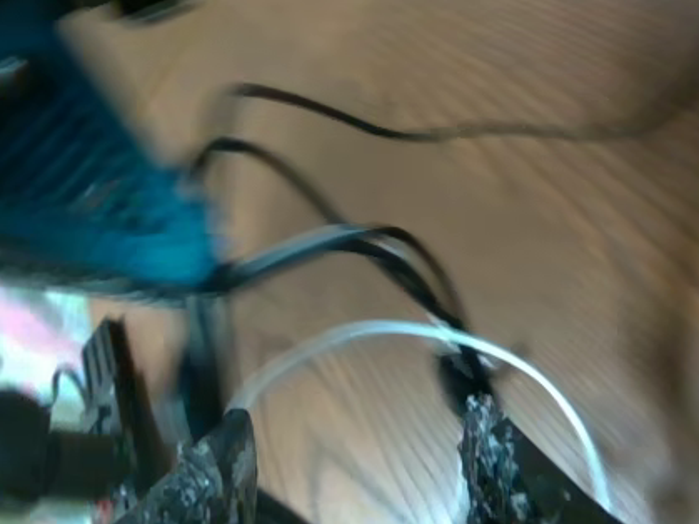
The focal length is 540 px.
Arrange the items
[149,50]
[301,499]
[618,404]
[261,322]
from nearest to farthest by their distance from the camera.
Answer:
[618,404] < [301,499] < [261,322] < [149,50]

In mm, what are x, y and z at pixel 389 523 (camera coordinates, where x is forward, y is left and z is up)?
(322, -24, -156)

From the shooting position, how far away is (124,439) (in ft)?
1.67

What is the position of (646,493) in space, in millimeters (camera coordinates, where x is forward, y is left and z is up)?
(241, -133, -103)

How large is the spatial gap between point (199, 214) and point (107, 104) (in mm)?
33

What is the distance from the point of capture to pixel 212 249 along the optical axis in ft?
0.40

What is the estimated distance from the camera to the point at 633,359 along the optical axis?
0.864 ft

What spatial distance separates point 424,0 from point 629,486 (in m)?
0.41

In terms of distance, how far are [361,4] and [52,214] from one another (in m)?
0.50

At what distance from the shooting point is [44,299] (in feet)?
3.34

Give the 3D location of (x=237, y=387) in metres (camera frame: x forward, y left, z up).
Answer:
(0.465, 0.096, -0.108)

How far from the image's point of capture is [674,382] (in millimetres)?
248

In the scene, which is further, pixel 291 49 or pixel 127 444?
pixel 291 49

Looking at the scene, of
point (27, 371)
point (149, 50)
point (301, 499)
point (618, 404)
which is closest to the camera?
point (618, 404)

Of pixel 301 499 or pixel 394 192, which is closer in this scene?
pixel 301 499

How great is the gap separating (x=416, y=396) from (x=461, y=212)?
0.12m

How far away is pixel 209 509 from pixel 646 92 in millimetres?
329

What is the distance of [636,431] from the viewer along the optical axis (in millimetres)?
252

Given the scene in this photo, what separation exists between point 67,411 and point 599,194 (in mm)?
541

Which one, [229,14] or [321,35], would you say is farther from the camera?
[229,14]

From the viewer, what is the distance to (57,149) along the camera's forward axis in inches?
4.65

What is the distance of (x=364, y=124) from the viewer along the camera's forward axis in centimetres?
47.1

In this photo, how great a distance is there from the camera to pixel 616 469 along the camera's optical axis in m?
0.25
